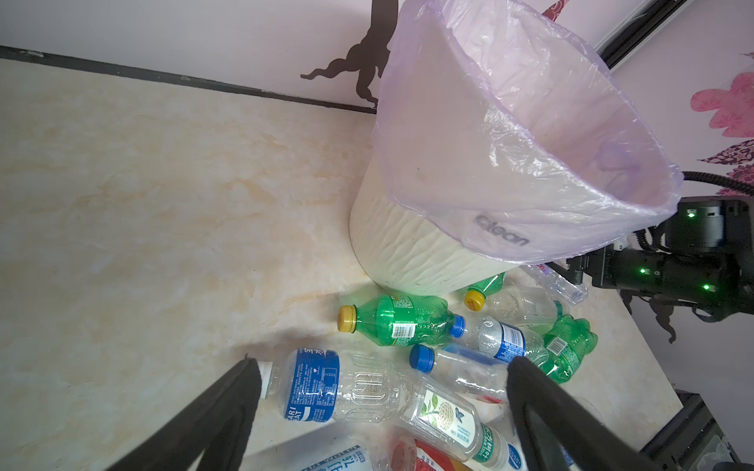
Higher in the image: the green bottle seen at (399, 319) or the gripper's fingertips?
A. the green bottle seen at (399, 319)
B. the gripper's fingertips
A.
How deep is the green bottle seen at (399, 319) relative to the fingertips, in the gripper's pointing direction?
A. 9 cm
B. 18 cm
B.
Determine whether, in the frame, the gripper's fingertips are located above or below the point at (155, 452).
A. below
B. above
B.
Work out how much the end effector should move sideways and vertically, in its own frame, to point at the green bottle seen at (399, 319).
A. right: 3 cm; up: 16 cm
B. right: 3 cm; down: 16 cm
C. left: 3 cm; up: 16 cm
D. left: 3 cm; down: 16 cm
B.
